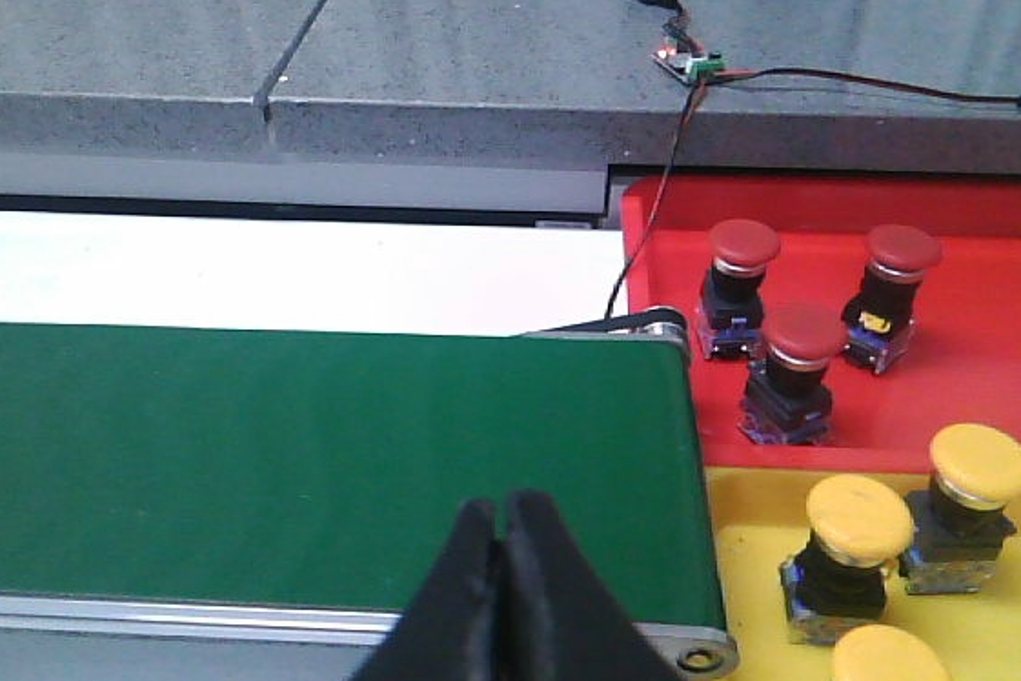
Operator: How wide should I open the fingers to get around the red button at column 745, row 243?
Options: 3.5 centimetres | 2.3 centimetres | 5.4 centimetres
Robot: 3.5 centimetres
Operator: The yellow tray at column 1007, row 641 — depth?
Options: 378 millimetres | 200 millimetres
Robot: 378 millimetres
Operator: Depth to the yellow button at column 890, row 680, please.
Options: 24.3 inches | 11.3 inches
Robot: 11.3 inches
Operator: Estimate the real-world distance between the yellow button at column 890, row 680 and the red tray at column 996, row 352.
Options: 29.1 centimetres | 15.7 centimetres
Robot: 29.1 centimetres
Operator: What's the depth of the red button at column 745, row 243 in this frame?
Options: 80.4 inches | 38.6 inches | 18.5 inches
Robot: 18.5 inches
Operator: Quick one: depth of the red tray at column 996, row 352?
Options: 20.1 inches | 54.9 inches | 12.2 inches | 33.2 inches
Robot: 20.1 inches
